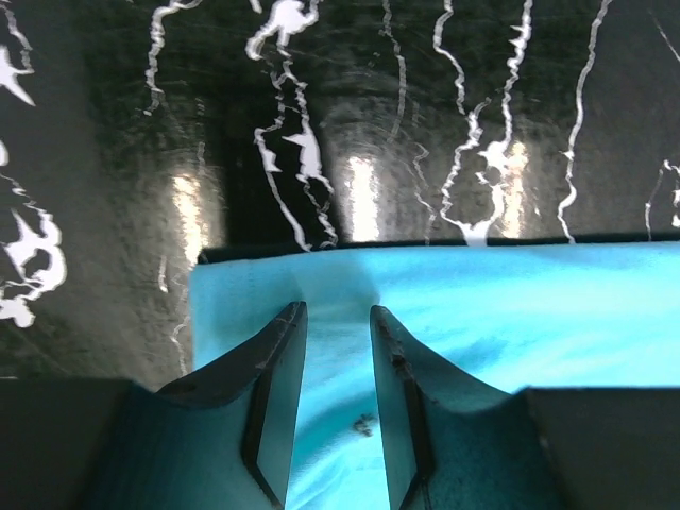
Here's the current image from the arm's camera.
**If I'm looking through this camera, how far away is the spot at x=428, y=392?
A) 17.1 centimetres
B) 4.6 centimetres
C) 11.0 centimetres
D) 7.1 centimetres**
D) 7.1 centimetres

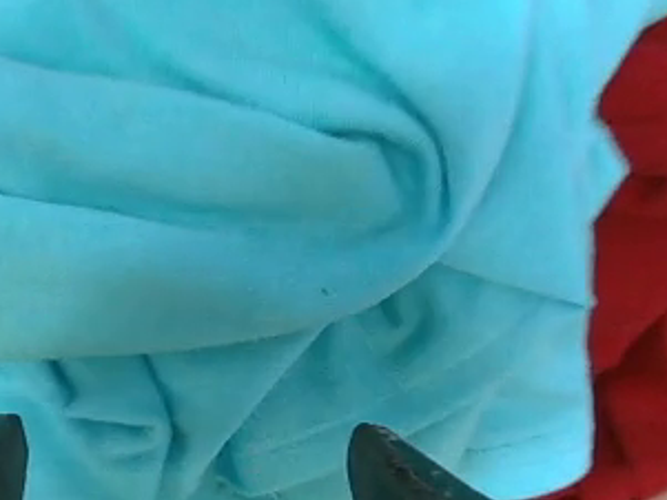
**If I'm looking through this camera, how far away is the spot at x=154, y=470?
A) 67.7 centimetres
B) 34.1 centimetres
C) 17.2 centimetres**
C) 17.2 centimetres

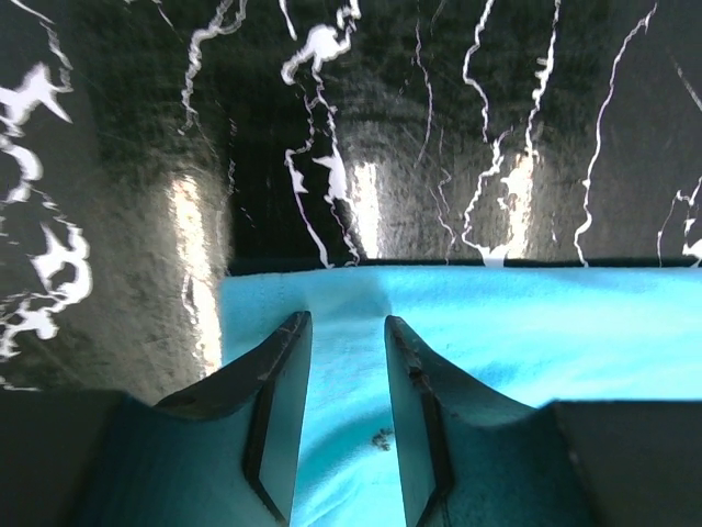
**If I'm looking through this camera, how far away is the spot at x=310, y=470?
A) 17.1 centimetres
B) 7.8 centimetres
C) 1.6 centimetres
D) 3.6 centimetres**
A) 17.1 centimetres

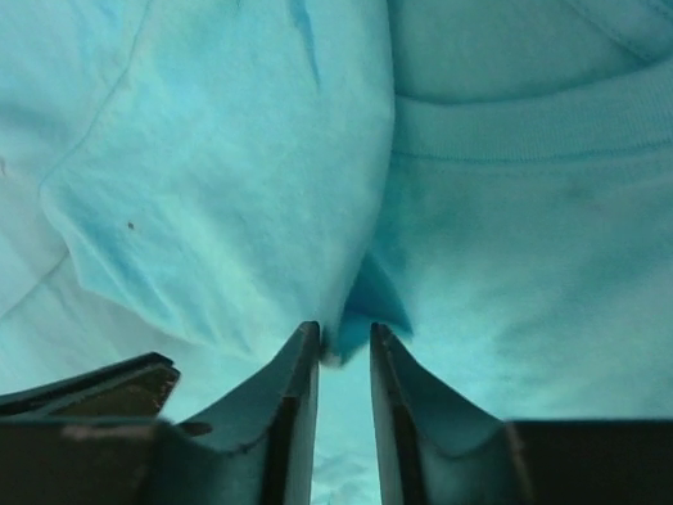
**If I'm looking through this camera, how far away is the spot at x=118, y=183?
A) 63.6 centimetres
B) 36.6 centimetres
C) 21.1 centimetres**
C) 21.1 centimetres

